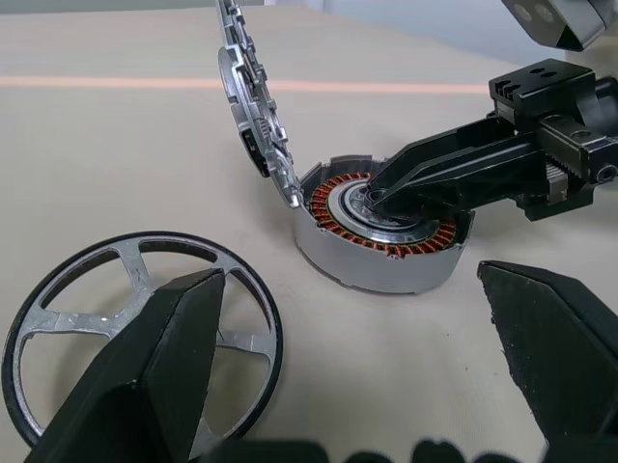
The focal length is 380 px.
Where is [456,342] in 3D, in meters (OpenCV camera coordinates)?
(0.060, 0.045, 0.155)

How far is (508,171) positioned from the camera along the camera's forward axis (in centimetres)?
15.0

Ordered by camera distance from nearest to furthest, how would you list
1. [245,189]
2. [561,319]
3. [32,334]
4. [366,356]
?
[561,319] < [32,334] < [366,356] < [245,189]

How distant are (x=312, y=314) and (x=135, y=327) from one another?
9.5 centimetres

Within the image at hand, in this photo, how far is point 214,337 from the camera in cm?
9.6

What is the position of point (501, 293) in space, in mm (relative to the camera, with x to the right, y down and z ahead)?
(48, 15, 95)

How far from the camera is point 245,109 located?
0.433ft

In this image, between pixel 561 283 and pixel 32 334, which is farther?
pixel 32 334

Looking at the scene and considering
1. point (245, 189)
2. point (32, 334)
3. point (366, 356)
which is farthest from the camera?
point (245, 189)

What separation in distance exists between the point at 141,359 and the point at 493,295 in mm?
84

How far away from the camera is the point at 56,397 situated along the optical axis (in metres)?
0.114

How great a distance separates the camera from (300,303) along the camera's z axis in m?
0.161

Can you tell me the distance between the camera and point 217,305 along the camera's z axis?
0.325 ft

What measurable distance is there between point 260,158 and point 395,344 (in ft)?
0.293

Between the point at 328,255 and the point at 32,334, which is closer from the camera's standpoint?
the point at 32,334

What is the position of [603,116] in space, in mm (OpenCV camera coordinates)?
(114, -45, 145)

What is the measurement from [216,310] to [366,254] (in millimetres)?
79

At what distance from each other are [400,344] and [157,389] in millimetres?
109

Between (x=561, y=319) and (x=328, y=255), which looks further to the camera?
(x=328, y=255)

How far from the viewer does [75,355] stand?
125 mm

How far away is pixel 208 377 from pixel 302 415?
1.77 inches

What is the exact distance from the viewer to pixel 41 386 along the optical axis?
0.116m

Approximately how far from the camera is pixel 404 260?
16.0cm
